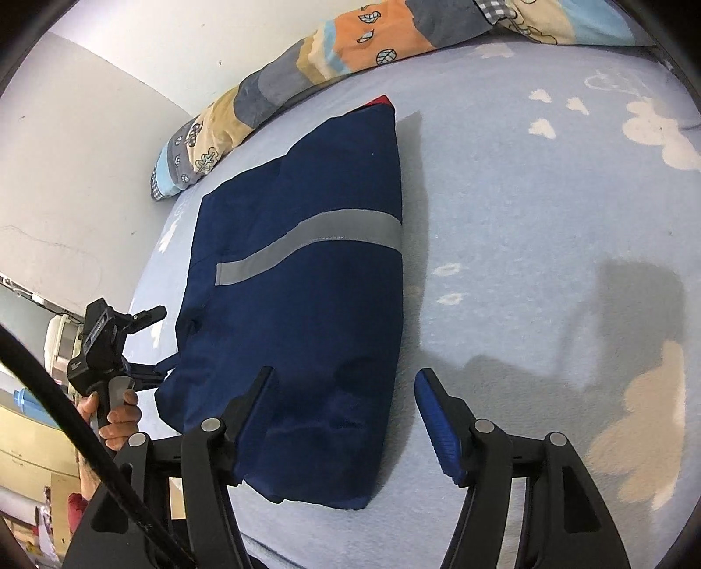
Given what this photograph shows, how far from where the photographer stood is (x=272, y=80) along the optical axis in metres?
0.436

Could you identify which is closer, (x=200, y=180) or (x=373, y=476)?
(x=373, y=476)

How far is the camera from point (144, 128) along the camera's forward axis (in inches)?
30.88

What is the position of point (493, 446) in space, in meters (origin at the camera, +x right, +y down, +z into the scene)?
(0.043, 0.043, 0.062)

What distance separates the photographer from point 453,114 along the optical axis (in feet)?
0.762

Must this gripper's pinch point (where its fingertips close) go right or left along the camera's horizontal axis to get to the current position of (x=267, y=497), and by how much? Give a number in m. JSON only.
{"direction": "left", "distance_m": 0.050}

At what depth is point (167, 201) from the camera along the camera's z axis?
931 millimetres

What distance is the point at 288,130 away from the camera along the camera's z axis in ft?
1.532

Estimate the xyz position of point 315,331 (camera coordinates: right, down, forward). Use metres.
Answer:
(-0.018, 0.020, 0.164)

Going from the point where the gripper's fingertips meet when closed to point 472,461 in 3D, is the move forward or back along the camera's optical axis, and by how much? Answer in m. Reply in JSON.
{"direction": "back", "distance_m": 0.068}

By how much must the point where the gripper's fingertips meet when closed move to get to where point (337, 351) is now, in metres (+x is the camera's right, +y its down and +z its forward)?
(-0.006, -0.006, 0.026)

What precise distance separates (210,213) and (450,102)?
0.321m

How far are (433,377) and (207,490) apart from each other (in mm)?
90

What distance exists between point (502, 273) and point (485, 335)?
43mm

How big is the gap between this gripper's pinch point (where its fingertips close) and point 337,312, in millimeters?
45

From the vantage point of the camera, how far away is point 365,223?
0.587 ft

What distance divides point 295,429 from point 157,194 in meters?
1.129

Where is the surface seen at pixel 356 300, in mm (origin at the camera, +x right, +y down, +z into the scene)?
(6, 0, 166)

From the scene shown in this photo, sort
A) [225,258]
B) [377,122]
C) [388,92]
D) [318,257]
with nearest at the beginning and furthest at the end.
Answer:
[318,257] < [377,122] < [225,258] < [388,92]

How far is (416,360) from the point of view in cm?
17.1

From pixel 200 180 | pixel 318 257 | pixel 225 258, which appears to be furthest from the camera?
pixel 200 180

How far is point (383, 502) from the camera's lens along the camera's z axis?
0.143m

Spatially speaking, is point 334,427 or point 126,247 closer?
point 334,427

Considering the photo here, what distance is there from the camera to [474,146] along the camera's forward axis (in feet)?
0.663

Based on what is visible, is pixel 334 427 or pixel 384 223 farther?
pixel 384 223

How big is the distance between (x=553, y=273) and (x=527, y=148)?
0.125 m
